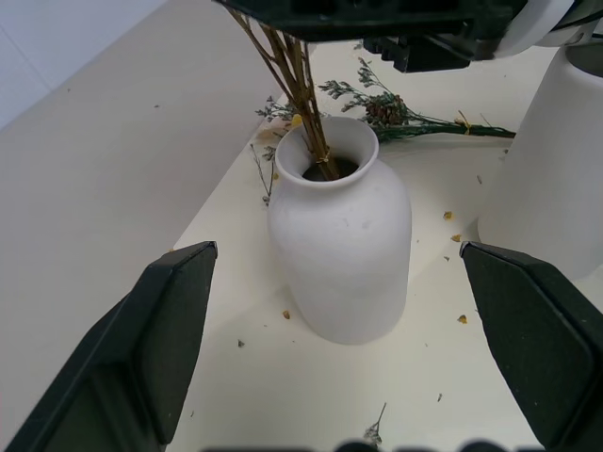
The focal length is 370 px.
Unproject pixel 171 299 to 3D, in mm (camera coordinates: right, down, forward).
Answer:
(-25, 14, 70)

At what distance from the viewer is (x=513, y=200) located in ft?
0.751

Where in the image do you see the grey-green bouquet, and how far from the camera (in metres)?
(404, 114), 0.358 metres

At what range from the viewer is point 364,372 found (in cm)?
24.3

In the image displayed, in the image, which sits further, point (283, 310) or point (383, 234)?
point (283, 310)

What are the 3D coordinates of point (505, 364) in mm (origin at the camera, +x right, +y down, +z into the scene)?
(46, 31, 83)

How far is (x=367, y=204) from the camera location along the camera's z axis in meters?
0.176

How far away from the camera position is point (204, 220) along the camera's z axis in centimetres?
35.1

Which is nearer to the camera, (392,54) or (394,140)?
(392,54)

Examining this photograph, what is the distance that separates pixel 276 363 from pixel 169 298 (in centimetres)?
20.5

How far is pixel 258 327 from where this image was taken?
10.82 inches

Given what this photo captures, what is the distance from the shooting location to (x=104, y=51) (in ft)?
2.118

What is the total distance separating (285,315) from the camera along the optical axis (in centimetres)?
27.6

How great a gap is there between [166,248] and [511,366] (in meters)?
0.313

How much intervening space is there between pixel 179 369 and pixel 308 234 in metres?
0.111

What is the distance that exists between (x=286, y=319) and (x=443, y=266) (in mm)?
123

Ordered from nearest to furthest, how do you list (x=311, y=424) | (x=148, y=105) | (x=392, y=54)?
1. (x=392, y=54)
2. (x=311, y=424)
3. (x=148, y=105)

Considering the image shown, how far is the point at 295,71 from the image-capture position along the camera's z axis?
14.8 cm
